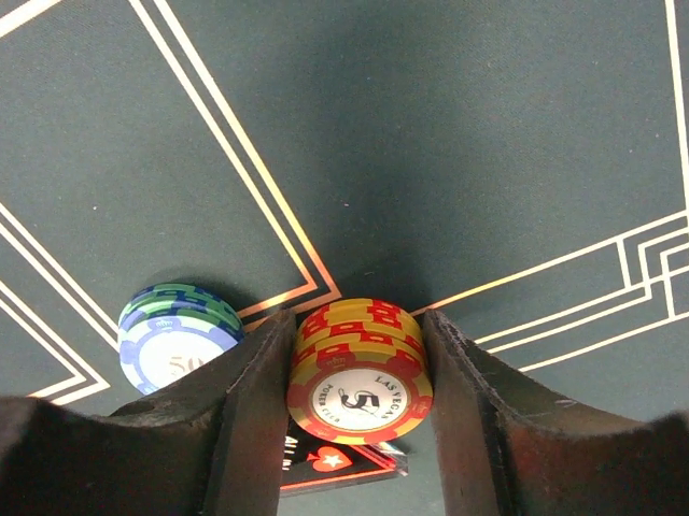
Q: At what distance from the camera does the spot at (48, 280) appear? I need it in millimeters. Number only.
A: 144
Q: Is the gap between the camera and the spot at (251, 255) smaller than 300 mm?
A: yes
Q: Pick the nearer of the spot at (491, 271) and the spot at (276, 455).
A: spot at (276, 455)
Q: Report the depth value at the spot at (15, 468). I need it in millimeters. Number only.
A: 33
